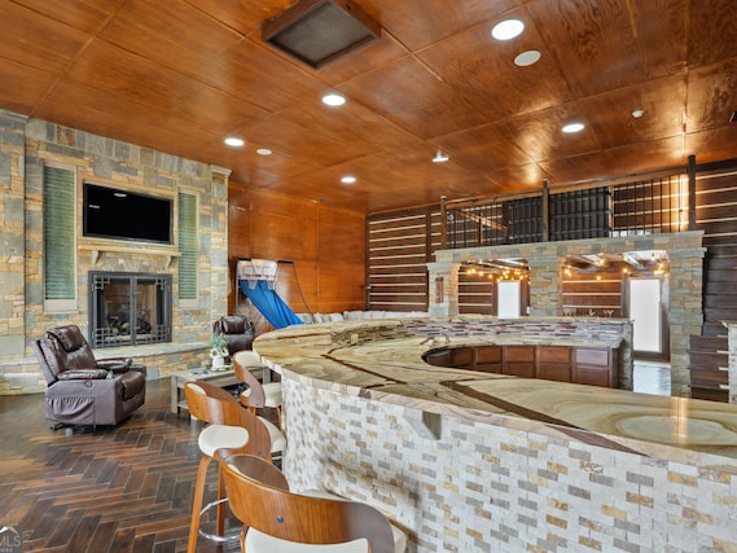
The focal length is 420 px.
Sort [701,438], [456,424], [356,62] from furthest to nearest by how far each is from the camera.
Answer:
[356,62] → [456,424] → [701,438]

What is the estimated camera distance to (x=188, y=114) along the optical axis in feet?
16.7

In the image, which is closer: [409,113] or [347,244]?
[409,113]

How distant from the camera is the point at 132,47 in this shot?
3623 mm

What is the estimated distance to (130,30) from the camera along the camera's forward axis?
339 centimetres

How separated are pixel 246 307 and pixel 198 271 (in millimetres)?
1785

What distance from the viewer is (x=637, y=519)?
114cm

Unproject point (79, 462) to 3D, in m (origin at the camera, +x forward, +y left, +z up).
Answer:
(3.23, 2.30, -1.48)

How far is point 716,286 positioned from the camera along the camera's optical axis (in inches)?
241

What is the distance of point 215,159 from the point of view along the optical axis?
7.00 metres

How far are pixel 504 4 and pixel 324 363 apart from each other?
9.76 feet

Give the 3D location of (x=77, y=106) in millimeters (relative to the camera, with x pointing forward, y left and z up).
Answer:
(4866, 3497, 2034)

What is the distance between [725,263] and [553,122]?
3335 mm

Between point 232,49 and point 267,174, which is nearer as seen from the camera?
point 232,49

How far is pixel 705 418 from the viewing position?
1.22m

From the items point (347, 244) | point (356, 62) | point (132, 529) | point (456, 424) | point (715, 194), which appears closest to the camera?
point (456, 424)

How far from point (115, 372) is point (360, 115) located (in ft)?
13.5

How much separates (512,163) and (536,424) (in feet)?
22.2

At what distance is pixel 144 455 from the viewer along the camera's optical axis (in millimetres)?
3400

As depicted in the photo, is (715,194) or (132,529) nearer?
(132,529)

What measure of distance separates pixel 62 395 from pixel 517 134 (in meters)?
6.19

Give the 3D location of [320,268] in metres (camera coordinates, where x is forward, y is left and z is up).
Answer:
(10.39, 1.21, 0.20)

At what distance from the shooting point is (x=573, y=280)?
952cm
